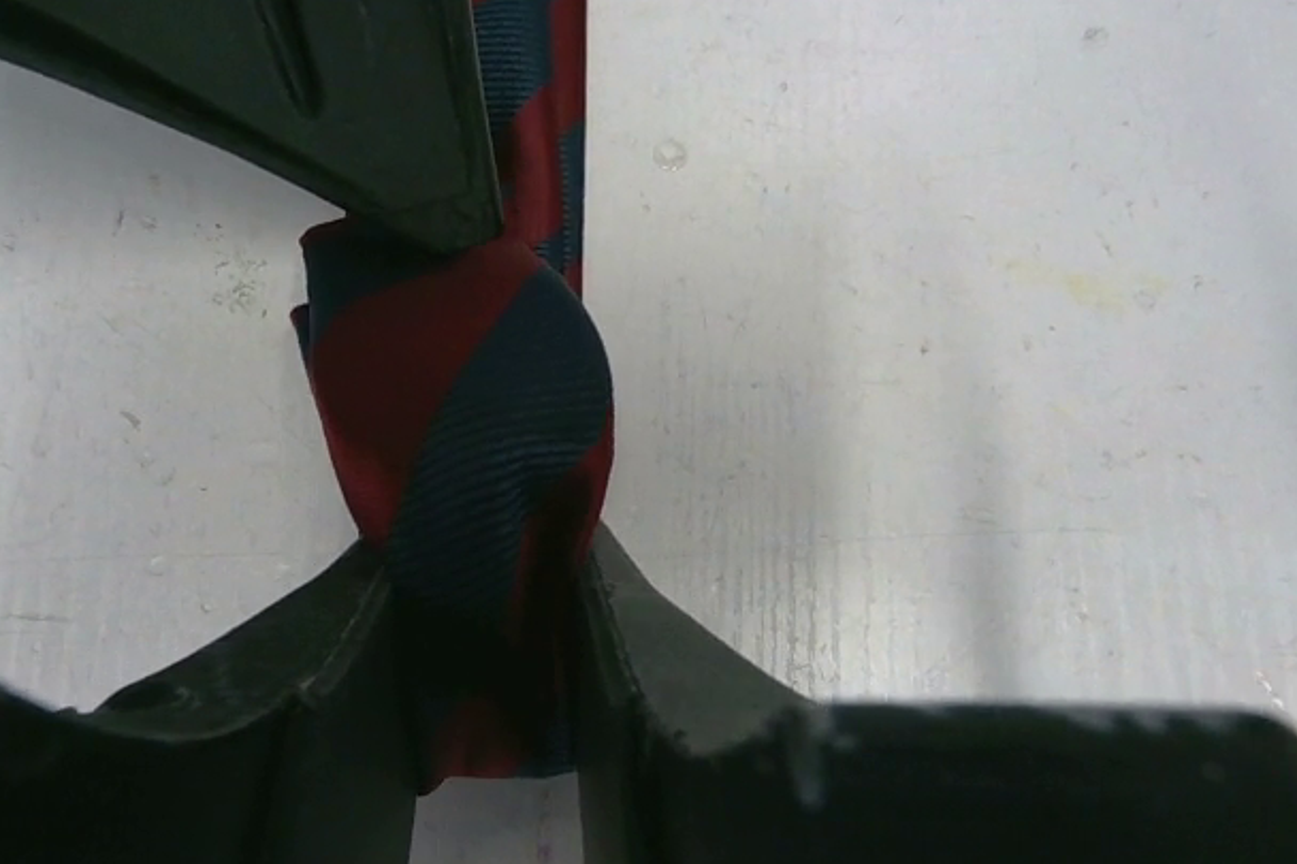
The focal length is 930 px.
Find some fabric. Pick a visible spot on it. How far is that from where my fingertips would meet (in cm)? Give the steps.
Where the fingertips would meet: pixel (500, 528), depth ≈ 14.9 cm
Fabric: pixel (453, 348), depth ≈ 12.1 cm
Forward = object depth − fingertip depth = 12.1 − 14.9 = -2.8 cm
Right of the fingertips ≈ -0.5 cm
Down from the fingertips ≈ -2.7 cm
Straight-line distance = √(forward² + right² + down²) = √((-2.8)² + (-0.5)² + (-2.7)²) = 3.9 cm
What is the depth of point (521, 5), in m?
0.162
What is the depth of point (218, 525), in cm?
15.5
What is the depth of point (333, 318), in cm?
12.4
